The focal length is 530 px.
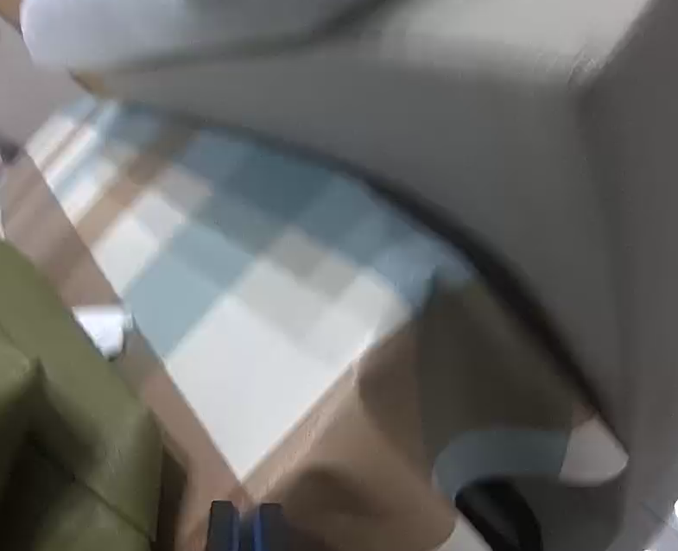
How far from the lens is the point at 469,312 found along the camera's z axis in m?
0.132

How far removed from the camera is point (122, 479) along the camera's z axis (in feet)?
0.370

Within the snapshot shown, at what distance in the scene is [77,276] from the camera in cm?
23.1

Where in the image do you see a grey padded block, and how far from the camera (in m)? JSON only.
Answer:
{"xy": [616, 126], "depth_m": 0.086}

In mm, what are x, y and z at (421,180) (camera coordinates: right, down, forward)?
(23, -26, 143)

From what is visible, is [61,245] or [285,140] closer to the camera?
[285,140]

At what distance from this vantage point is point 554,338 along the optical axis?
0.148 metres

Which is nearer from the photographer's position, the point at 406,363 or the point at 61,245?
the point at 406,363

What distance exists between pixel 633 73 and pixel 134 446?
0.134 m

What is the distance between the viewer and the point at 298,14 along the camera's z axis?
117 mm

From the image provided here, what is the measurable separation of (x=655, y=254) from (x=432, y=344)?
0.060 m

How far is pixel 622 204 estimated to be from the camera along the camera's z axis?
9.8 centimetres

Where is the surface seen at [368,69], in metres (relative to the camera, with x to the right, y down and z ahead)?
(0.008, -0.049, 0.120)

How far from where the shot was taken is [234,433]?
12.2 cm

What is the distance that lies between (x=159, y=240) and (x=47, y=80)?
1465 mm

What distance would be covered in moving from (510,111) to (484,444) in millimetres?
93

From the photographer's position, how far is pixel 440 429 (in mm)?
132

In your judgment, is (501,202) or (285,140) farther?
(285,140)
